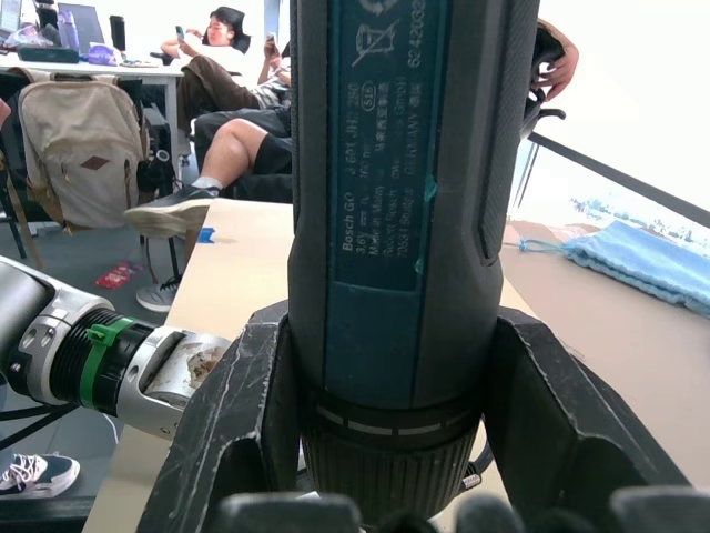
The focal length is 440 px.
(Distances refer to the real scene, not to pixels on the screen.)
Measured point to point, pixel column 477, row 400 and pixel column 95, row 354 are 225 mm apart.
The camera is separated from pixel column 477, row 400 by 79 mm.
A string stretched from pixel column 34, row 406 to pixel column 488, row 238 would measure 301 mm.
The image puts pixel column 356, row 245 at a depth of 63 mm.
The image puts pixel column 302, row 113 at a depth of 63 mm.
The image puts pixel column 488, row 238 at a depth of 65 mm.
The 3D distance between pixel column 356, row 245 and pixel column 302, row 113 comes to 21 mm.
